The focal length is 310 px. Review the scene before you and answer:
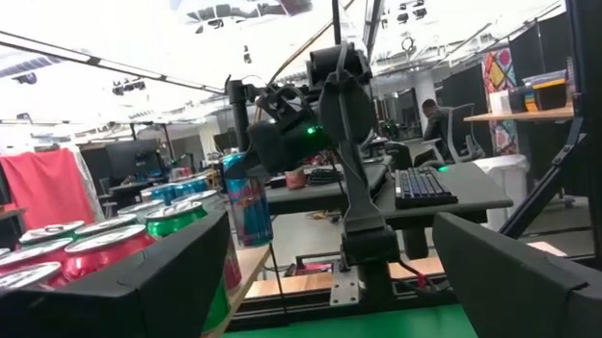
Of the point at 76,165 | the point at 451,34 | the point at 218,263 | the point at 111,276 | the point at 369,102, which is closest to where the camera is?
the point at 111,276

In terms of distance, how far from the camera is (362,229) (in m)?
0.509

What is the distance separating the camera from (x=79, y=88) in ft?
15.331

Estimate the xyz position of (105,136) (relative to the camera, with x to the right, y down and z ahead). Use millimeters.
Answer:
(-3096, -518, 4944)

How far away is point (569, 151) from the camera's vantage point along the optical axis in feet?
1.487

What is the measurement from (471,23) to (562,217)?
296.0cm

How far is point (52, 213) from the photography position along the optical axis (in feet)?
14.017

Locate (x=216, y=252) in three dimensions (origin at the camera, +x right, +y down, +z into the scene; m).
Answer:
(-0.026, 0.025, 0.095)

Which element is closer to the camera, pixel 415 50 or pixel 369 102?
pixel 369 102

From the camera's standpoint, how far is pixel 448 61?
14.690 ft

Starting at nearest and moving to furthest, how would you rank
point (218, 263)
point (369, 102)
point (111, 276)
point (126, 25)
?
point (111, 276), point (218, 263), point (369, 102), point (126, 25)

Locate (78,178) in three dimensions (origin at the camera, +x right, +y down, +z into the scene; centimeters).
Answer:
(-335.8, 14.8, 470.3)

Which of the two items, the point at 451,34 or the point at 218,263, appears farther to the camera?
the point at 451,34

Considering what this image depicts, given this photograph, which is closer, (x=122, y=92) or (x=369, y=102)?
(x=369, y=102)

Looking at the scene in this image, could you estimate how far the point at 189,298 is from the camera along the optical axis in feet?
0.256

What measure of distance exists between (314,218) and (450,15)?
11.114ft

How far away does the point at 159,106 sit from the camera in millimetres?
4992

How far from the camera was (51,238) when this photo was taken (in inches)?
11.99

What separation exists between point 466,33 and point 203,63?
3.849m

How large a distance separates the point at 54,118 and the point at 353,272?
5.631 metres

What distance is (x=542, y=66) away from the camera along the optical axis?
9.543 feet

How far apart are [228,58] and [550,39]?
156.49 inches

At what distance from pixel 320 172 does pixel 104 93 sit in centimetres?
498.4
